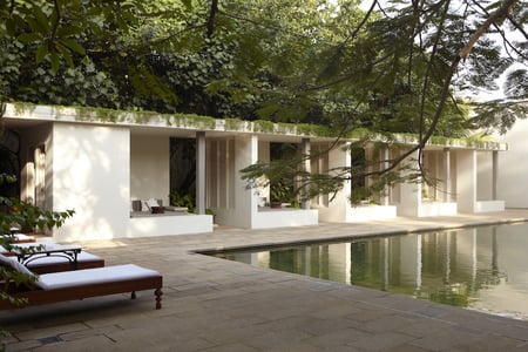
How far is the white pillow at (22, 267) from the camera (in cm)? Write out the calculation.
Endpoints: (7, 257), (32, 275)
Actual size ≈ 32.9 cm
Size in pixels = √((32 - 7)² + (275 - 257)²) = 31 px
Focal length ≈ 530 px
Depth = focal length × actual size / size in pixels = 530 × 32.9 / 31 = 562.5 cm
